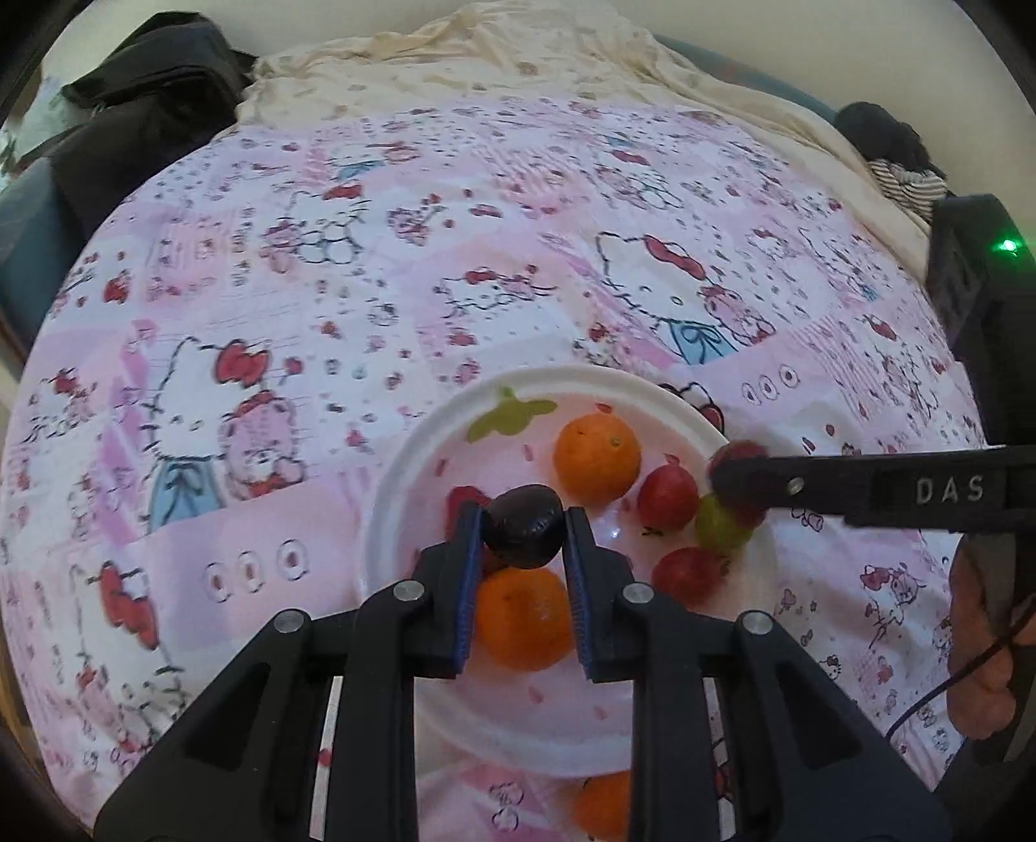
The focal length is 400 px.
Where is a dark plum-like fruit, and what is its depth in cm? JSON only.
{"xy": [523, 528], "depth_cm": 10.8}
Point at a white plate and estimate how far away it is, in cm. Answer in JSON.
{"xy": [414, 466], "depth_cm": 17.5}
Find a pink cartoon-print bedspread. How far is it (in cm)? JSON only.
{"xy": [258, 311], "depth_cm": 21.7}
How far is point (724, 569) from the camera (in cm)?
17.5
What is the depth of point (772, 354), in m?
0.244
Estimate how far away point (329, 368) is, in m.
0.202
